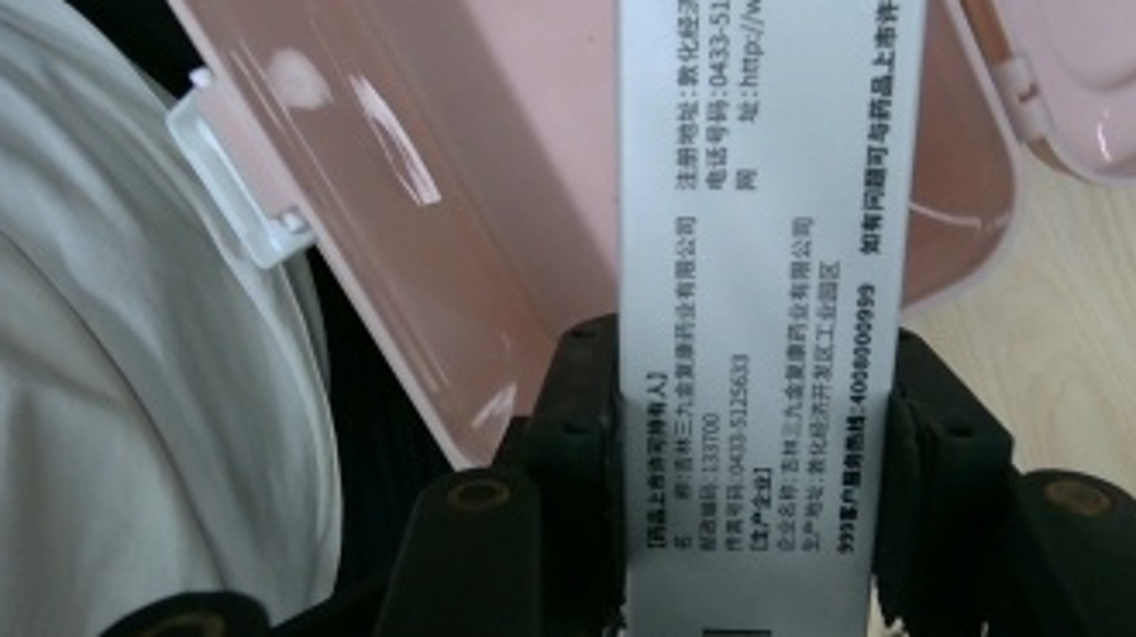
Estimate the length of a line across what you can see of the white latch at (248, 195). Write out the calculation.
Actual size ≈ 4.6 cm
Edge pixels: (185, 99), (289, 257)
Apparent size = √((289 - 185)² + (257 - 99)²) = 189 px
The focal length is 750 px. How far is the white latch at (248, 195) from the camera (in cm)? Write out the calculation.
Depth = focal length × actual size / apparent size = 750 × 4.6 / 189 = 18.3 cm
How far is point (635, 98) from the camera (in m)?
0.076
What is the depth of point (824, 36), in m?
0.074
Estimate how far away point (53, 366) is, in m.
0.278
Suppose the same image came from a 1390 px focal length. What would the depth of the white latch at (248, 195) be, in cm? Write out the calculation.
Depth = focal length × actual size / apparent size = 1390 × 4.6 / 189 = 33.8 cm
